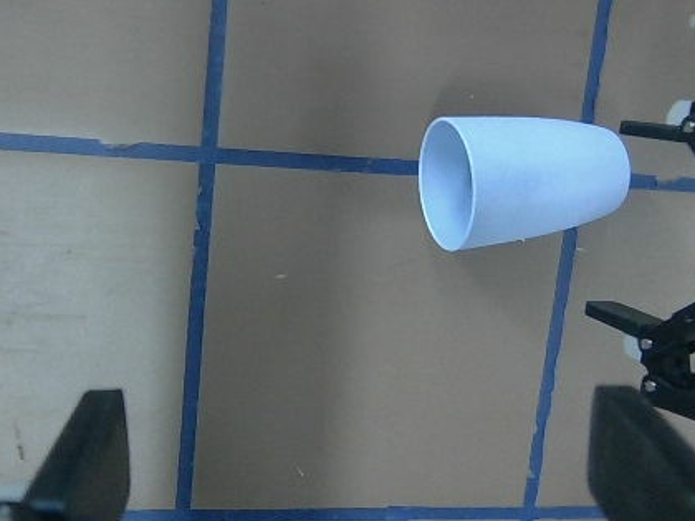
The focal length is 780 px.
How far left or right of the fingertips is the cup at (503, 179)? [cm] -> 9.0 centimeters right
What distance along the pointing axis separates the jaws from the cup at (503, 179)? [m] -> 0.263 meters
